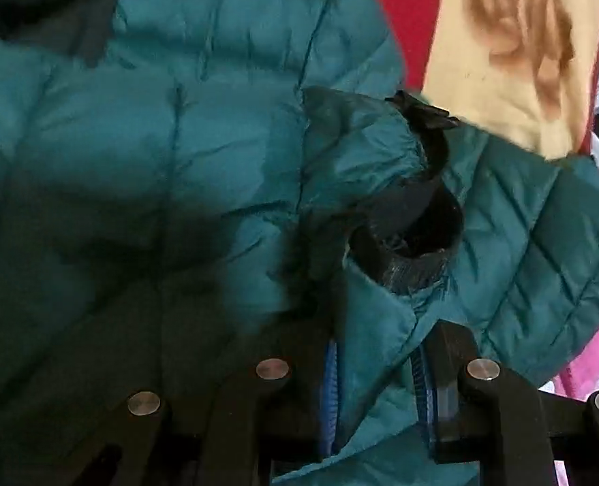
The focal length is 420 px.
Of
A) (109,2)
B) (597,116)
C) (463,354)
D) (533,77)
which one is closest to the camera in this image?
(463,354)

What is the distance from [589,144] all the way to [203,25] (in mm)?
434

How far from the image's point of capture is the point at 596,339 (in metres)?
0.299

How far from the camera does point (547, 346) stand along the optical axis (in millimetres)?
219

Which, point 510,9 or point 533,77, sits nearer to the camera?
point 510,9

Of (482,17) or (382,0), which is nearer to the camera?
(382,0)

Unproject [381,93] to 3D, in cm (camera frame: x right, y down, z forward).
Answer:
(4.7, -8.7, 23.2)

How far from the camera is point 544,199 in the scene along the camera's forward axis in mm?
220

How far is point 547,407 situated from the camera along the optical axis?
67 millimetres

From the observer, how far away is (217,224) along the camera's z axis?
0.448 feet

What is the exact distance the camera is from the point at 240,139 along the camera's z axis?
0.464 ft

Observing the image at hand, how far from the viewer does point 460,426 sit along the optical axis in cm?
6.8

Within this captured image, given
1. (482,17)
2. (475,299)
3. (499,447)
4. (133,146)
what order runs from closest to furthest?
(499,447) → (133,146) → (475,299) → (482,17)

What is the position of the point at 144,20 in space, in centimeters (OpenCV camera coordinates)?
(-7.3, -9.5, 15.9)

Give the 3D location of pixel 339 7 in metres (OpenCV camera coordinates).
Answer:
(0.018, -0.127, 0.202)

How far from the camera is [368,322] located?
93mm

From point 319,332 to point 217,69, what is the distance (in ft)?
0.465

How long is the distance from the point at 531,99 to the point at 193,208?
0.337m

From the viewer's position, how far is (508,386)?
0.226ft

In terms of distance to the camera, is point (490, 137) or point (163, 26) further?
point (490, 137)

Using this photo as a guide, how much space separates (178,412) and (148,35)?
157 millimetres

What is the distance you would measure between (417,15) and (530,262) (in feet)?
0.618
